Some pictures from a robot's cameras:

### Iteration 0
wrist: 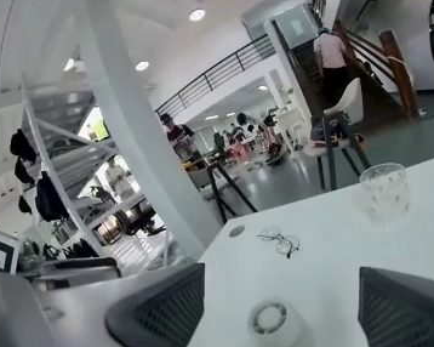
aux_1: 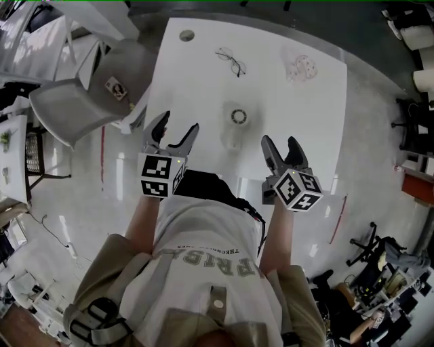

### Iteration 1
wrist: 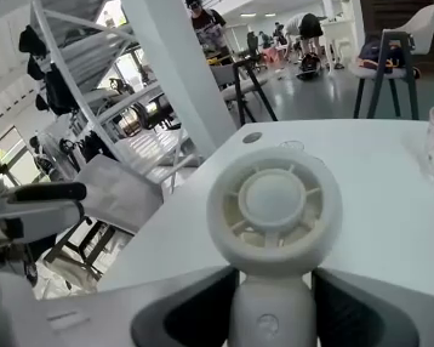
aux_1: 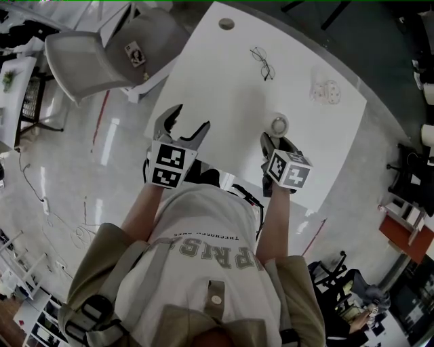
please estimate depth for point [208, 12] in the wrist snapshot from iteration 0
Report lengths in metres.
~5.15 m.
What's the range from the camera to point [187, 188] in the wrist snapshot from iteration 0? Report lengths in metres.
~1.30 m.
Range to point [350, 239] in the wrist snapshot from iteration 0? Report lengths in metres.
~0.26 m.
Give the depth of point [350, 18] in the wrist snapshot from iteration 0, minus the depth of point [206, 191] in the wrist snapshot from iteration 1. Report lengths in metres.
2.41 m.
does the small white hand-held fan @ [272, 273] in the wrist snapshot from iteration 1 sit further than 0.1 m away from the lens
No.
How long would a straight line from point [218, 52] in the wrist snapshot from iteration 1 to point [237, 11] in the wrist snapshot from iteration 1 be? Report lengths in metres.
~4.49 m.
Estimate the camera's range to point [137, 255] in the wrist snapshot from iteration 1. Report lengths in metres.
~0.35 m.
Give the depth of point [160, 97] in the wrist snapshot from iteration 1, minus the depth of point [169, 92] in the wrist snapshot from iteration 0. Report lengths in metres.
-4.22 m.
